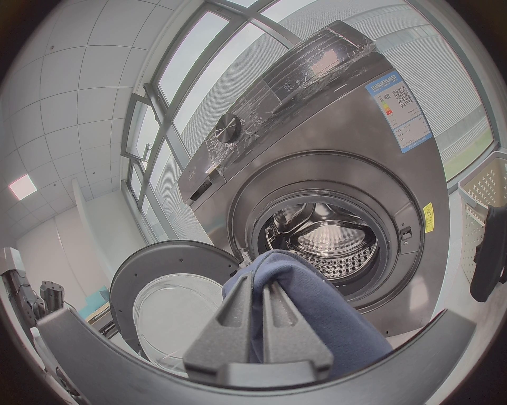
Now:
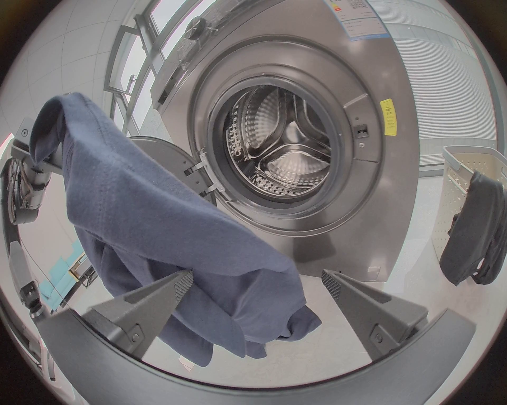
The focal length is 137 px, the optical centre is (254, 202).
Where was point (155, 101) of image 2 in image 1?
[186, 197]
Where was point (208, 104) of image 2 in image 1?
[252, 212]
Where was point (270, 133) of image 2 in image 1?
[299, 211]
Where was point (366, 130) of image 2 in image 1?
[410, 231]
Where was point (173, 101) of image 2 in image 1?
[208, 201]
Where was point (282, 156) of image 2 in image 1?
[313, 231]
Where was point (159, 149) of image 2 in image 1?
[202, 255]
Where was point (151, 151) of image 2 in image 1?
[194, 258]
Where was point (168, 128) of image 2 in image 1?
[203, 224]
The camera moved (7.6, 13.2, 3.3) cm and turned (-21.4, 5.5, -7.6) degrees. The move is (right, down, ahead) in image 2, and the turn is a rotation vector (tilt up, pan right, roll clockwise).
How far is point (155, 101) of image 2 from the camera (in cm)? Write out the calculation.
Match in image 1: (186, 197)
Lens distortion: too large to triangulate
Depth by eye ≈ 31.1 cm
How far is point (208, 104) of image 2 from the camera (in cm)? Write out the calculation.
Match in image 1: (252, 212)
Lens distortion: too large to triangulate
Depth by eye ≈ 26.7 cm
